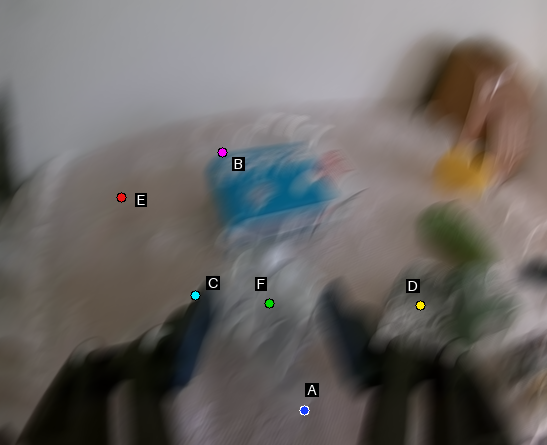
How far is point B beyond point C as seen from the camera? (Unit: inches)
The gap is 3.5 inches.
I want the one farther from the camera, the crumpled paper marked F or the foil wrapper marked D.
That would be the foil wrapper.
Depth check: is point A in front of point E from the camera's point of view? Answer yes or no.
Yes
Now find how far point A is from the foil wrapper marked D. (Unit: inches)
Estimated: 4.9 inches.
